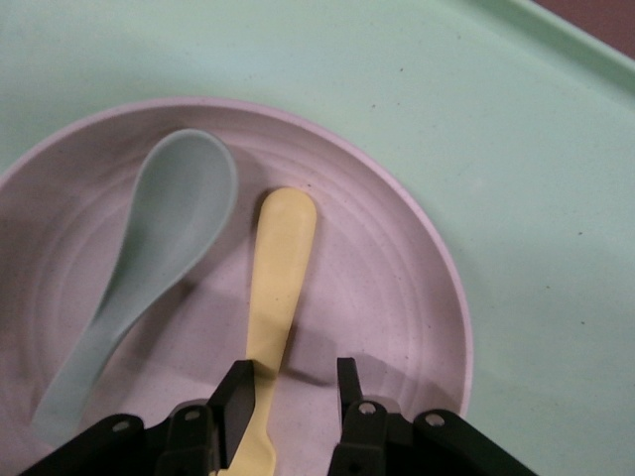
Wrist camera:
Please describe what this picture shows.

The picture shows a black gripper reaching over a round pinkish dish that contains a grey-green spoon and a yellow utensil, set on a pale green surface.

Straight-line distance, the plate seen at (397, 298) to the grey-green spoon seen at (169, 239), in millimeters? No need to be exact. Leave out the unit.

96

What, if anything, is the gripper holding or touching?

The gripper's jaws are open around the lower part of a yellow utensil, and it is unclear whether they are touching it.

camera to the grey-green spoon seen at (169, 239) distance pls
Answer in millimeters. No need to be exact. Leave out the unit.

149

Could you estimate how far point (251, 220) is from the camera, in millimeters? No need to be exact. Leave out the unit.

155

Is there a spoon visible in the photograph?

Yes, there is.

